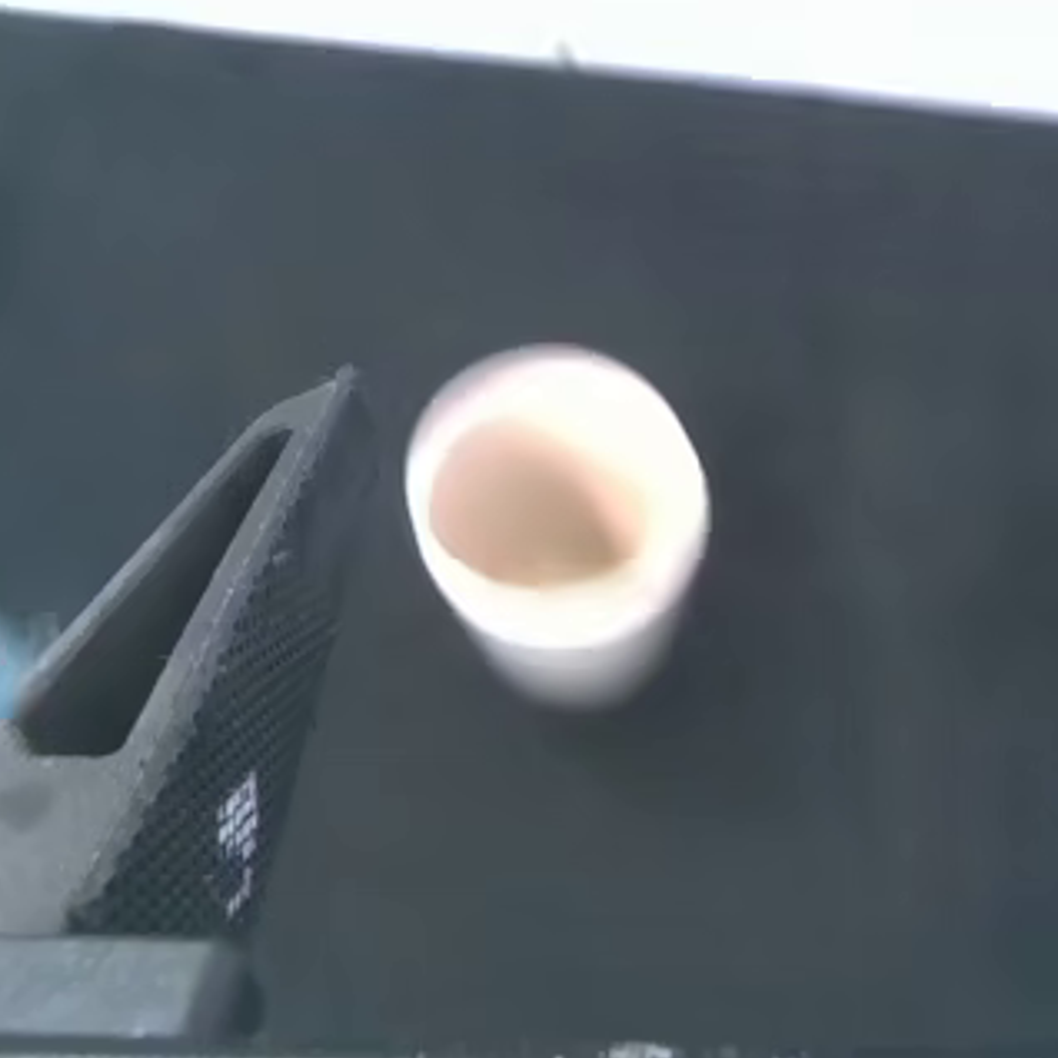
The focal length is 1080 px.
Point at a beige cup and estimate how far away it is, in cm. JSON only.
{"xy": [553, 480], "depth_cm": 34.6}
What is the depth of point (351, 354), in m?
0.44
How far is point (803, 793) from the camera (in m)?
0.36
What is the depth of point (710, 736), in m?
0.37
